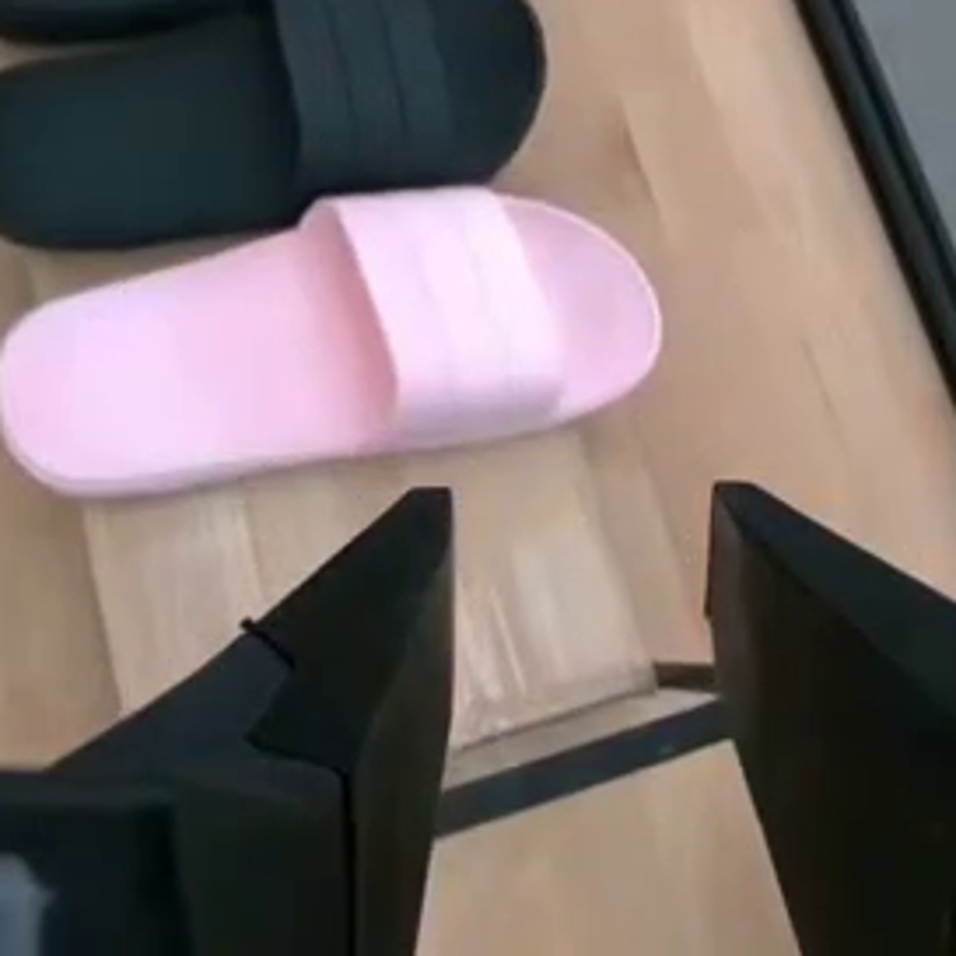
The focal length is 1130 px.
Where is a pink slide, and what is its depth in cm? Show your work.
Pixel: (435, 320)
Opposite edges: (305, 216), (344, 458)
Span in pixels = sqrt((344 - 305)^2 + (458 - 216)^2) = 245 px
Physical span: about 9.6 cm
Depth = focal length * physical span / span in pixels = 1130 * 9.6 / 245 = 44.3 cm
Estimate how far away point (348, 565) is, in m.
0.085
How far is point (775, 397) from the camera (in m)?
0.530
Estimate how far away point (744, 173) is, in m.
0.566
